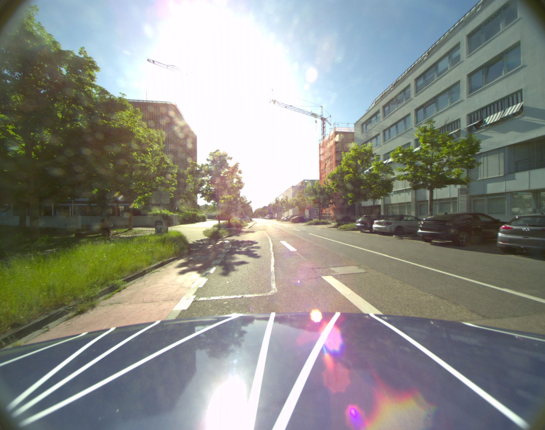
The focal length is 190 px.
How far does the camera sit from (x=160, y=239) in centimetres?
882

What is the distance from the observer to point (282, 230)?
19555 millimetres

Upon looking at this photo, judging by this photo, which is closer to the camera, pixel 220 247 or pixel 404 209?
pixel 220 247

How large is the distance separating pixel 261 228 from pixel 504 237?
19.1m

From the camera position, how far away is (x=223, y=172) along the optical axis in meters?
16.5

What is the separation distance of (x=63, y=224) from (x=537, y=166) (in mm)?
38339

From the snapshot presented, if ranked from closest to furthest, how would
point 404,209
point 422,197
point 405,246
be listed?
point 405,246, point 422,197, point 404,209

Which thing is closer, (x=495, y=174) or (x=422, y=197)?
(x=495, y=174)

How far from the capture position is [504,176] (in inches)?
577

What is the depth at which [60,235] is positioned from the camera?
45.5ft

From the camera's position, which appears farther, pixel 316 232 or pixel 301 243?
pixel 316 232

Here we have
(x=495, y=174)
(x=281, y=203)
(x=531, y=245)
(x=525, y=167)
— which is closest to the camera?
(x=531, y=245)

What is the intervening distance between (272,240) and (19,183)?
13893mm

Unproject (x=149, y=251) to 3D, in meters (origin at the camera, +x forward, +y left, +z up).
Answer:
(6.91, 4.48, -1.23)

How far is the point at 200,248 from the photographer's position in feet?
32.9

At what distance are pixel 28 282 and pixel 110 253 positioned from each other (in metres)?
2.29

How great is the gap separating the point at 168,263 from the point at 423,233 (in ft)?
37.7

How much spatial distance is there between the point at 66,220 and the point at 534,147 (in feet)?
125

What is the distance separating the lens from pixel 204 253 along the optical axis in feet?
28.4

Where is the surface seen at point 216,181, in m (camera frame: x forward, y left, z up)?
(15.33, 4.58, 2.88)

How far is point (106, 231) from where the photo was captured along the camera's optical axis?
12.8 metres

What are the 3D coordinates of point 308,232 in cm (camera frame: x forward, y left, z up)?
(1675, -302, -138)

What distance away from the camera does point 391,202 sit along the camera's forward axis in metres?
26.6
